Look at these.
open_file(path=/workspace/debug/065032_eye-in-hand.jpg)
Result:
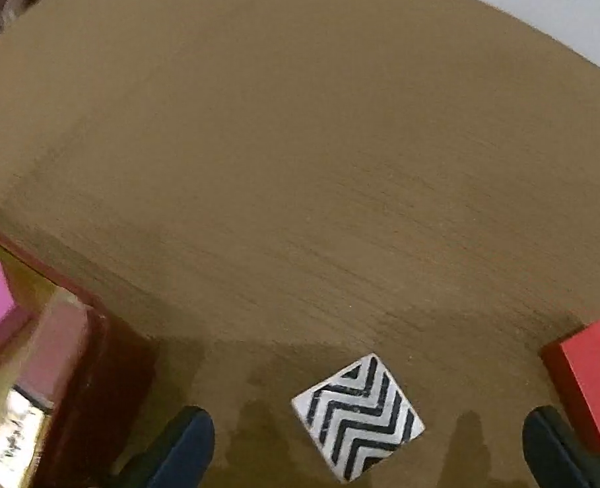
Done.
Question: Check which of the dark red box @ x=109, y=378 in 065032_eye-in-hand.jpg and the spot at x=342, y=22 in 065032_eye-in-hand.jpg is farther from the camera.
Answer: the spot at x=342, y=22 in 065032_eye-in-hand.jpg

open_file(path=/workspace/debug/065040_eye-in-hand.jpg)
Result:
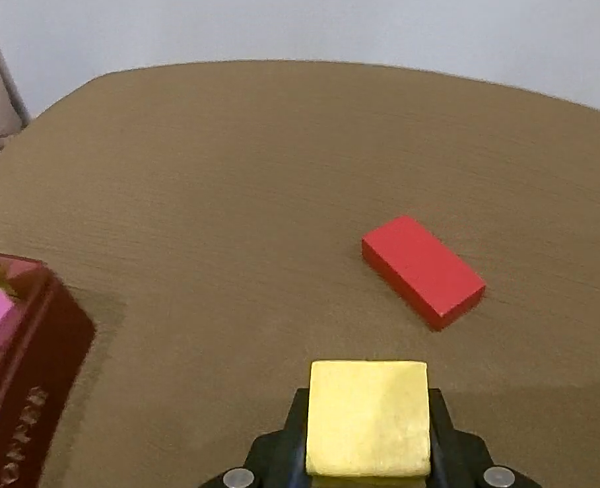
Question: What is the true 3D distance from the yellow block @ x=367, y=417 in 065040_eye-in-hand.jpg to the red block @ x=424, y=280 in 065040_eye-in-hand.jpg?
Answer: 10.7 cm

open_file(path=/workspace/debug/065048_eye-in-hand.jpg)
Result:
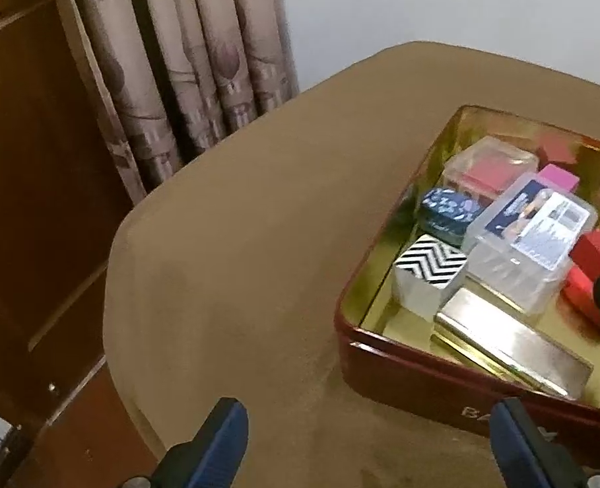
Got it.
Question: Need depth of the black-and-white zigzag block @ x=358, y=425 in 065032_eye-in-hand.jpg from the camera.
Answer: 13.0 cm

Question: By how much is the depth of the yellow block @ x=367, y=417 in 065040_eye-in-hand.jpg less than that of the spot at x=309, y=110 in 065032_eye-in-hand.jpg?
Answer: 11.3 cm

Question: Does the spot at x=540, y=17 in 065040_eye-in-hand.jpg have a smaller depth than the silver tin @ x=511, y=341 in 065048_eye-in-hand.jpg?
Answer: no

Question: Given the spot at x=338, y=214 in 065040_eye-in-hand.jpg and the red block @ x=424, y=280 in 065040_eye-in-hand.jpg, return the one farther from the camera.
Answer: the spot at x=338, y=214 in 065040_eye-in-hand.jpg

